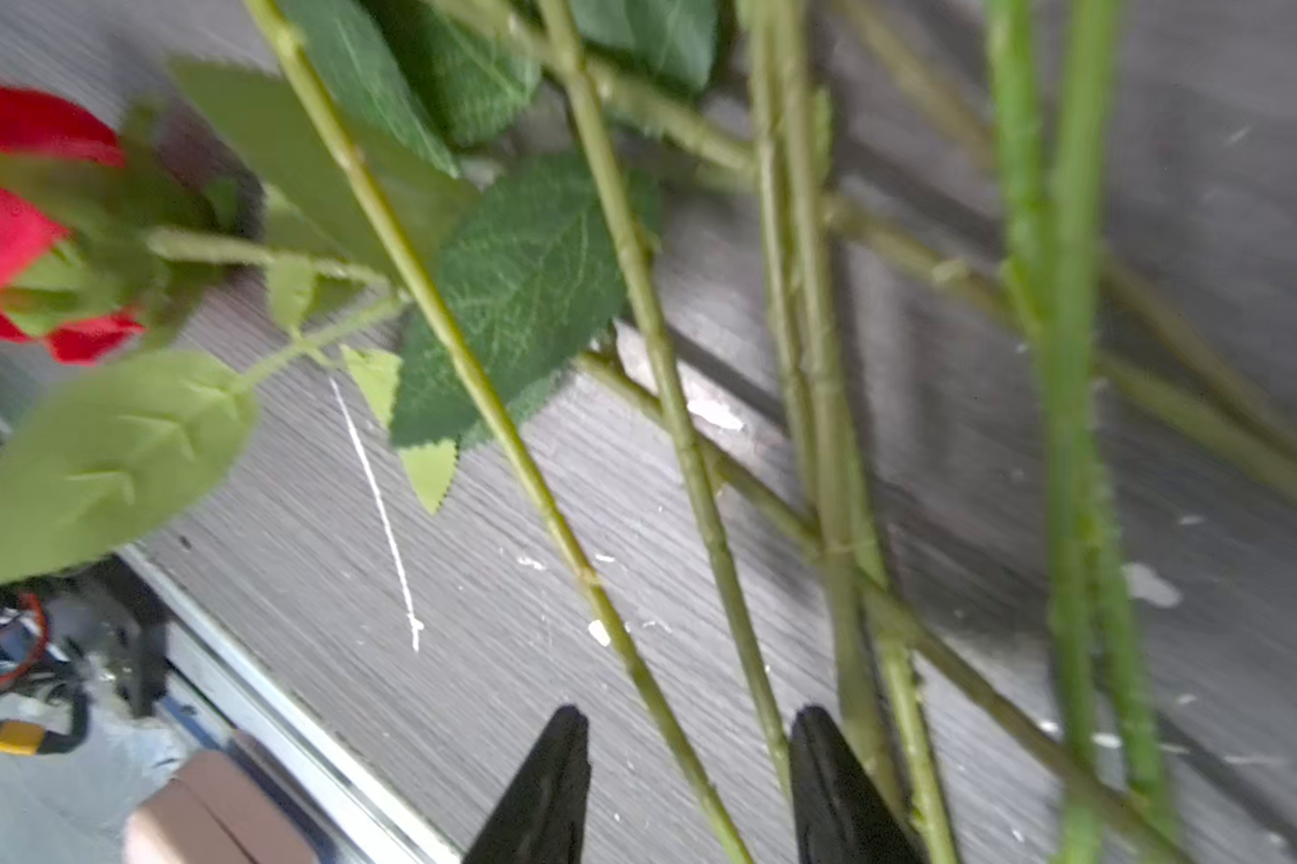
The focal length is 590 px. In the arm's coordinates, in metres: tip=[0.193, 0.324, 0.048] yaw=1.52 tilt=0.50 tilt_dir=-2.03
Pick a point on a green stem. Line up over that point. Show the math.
Green stem: pixel (858, 689)
Going straight down, the gripper lands at: (764, 610)
Error right in the picture ≈ 0.022 m
Error up in the picture ≈ 0.000 m
Picture right, in the arm's axes = (cos(yaw), sin(yaw)) = (cos(1.52), sin(1.52)) = (0.051, 0.999)
Picture up, in the arm's axes = (-sin(yaw), cos(yaw)) = (-0.999, 0.051)
Move = error right × picture right + error up × picture up = 0.022 × (0.051, 0.999) + 0.000 × (-0.999, 0.051) = (0.001, 0.022) m
New position = tip + move = (0.193, 0.324) + (0.001, 0.022) = (0.194, 0.346) m
Distance to move = √(0.001² + 0.022²) = 0.022 m
Lined up already (within 0.02 m)? 0.022 ≥ 0.02, so no
